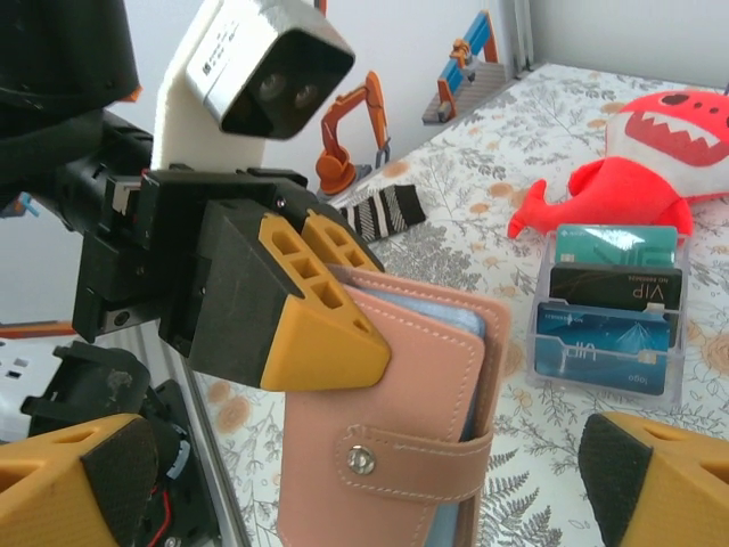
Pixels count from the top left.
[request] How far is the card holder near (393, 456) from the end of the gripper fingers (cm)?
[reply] 5.5 centimetres.
